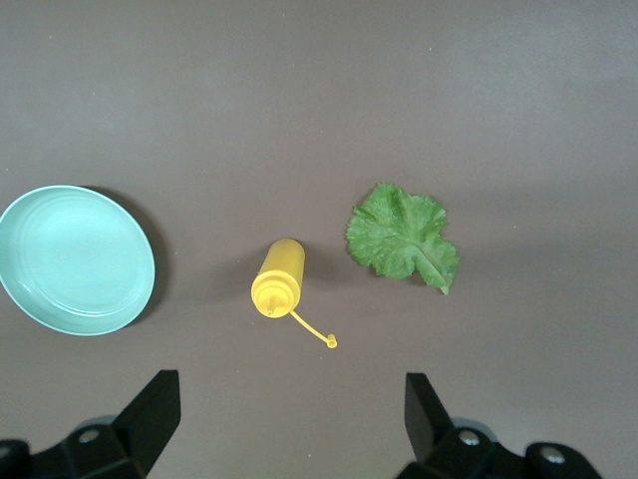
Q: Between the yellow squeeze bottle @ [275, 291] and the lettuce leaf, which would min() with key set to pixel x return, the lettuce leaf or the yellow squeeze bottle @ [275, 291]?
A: The yellow squeeze bottle
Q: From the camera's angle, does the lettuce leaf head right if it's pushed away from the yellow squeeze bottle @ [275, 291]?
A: Yes
